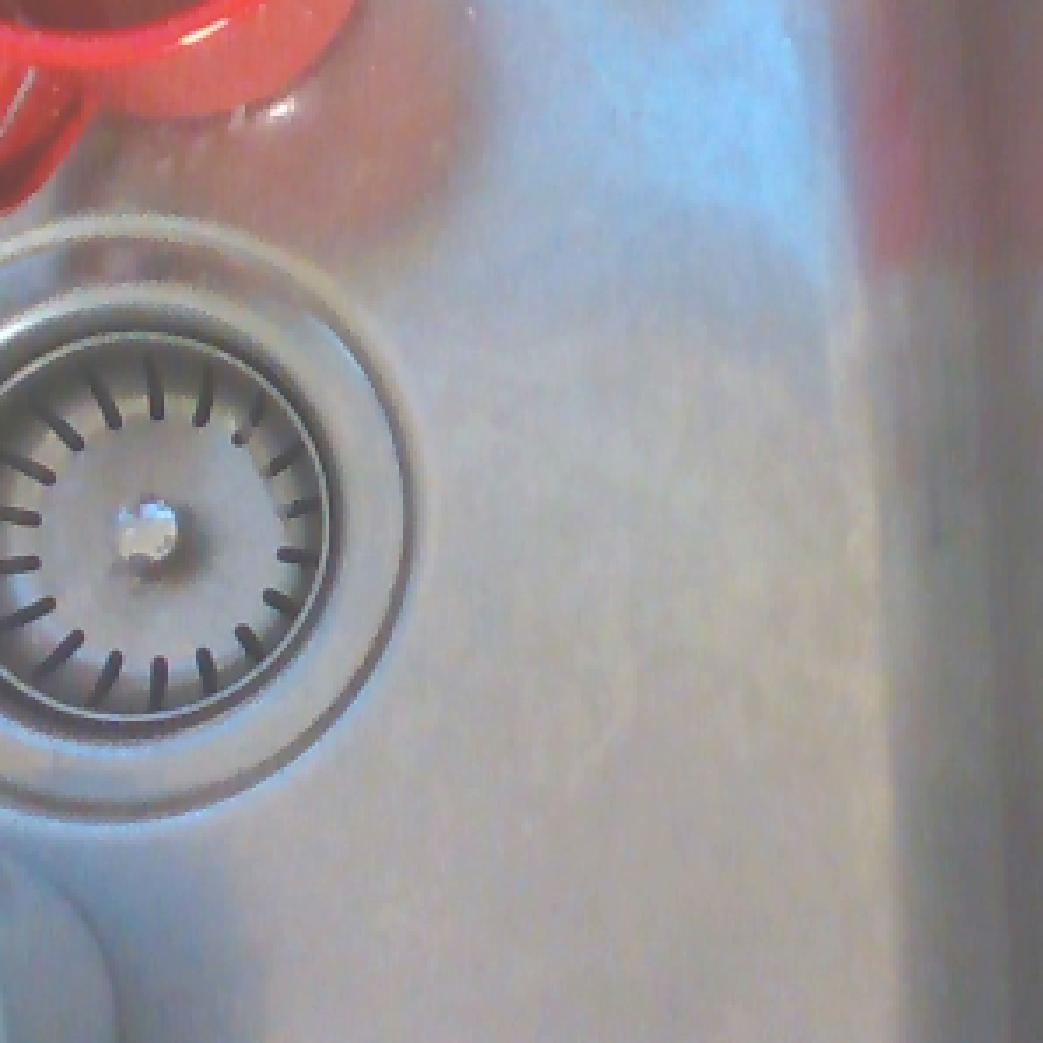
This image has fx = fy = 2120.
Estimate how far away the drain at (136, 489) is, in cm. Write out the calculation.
Actual size: about 7.7 cm
Edges: (136, 334), (136, 726)
Size in pixels = 726 - 334 = 392 px
Depth = focal length * actual size / size in pixels = 2120 * 7.7 / 392 = 41.6 cm
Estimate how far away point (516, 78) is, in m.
0.417
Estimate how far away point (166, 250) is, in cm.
41.8
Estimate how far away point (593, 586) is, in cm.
41.4
